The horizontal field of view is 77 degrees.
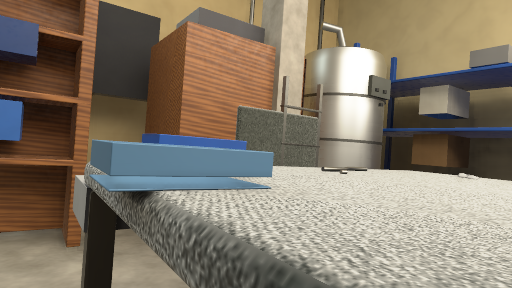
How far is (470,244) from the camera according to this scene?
312 mm

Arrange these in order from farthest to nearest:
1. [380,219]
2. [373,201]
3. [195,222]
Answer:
1. [373,201]
2. [380,219]
3. [195,222]

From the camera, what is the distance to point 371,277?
20.9cm

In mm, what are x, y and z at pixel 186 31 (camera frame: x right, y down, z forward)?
(-542, -878, 2496)

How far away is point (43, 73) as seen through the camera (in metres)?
2.779

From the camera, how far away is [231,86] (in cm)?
272.9

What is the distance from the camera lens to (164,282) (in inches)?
80.55

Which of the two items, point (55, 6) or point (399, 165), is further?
point (399, 165)

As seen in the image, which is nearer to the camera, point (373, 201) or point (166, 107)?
point (373, 201)

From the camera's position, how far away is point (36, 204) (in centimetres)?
277.9

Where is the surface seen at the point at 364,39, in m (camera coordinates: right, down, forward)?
(1.887, -1.817, 5.564)

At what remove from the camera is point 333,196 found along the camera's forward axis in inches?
23.25

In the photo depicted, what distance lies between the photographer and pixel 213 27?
2.836 metres

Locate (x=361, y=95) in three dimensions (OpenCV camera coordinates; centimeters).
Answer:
(114.3, -52.5, 346.5)

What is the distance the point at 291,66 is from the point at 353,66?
2.863 ft

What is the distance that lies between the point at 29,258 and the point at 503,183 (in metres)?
2.914

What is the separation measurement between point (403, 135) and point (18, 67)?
4466mm

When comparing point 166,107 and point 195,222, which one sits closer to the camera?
point 195,222

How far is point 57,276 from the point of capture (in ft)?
6.637

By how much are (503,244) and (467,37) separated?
16.036 ft

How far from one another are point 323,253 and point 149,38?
377.9 cm

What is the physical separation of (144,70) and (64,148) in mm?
1198

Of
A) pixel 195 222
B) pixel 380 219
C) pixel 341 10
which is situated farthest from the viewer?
pixel 341 10
